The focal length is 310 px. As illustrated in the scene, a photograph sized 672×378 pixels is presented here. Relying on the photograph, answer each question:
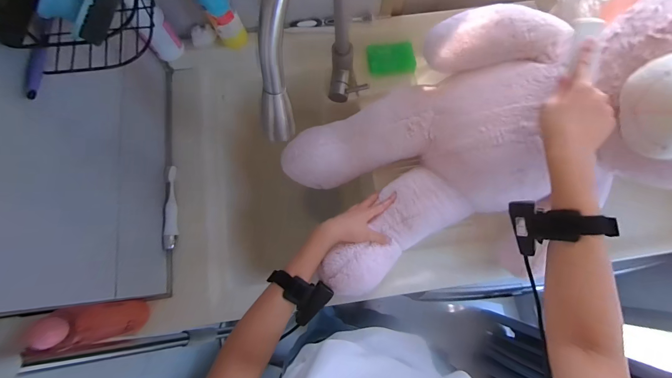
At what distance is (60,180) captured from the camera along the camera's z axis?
0.966 ft

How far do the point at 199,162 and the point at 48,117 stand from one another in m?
0.301

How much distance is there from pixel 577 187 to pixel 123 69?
28.83 inches

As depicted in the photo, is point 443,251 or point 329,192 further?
point 329,192

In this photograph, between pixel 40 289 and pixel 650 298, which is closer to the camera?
pixel 40 289

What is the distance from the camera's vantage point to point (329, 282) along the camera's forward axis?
0.508 meters

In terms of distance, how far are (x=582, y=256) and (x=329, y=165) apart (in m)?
0.421

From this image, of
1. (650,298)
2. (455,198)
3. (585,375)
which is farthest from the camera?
(650,298)

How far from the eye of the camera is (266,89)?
408 mm

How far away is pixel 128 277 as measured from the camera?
0.490 m

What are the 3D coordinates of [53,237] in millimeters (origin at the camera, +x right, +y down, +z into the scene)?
(-280, 48, 305)

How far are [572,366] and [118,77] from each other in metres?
0.774

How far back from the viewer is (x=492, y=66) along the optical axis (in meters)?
0.531

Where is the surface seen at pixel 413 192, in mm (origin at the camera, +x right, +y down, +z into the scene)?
(145, 6, 575)

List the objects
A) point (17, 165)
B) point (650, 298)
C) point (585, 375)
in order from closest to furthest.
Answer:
point (17, 165) < point (585, 375) < point (650, 298)

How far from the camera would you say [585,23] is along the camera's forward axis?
411mm

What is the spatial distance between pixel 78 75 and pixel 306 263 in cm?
43.1

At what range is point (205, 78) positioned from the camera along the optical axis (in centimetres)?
72.9

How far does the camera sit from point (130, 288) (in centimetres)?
49.2

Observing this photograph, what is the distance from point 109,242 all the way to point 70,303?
9.1 cm

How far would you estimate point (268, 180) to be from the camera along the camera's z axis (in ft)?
2.830

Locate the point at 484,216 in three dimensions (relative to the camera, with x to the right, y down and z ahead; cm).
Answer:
(33.0, 6.2, 68.5)

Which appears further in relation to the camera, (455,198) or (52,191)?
(455,198)
